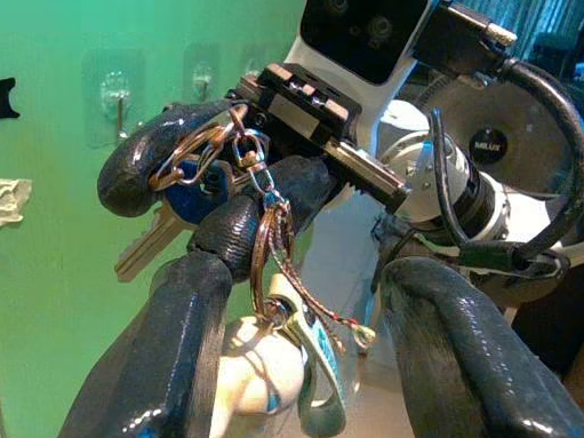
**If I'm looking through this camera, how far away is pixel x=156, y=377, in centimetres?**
It's roughly 6.1 centimetres from the lens.

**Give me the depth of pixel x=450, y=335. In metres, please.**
0.072 metres.

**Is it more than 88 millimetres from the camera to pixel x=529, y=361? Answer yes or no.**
no

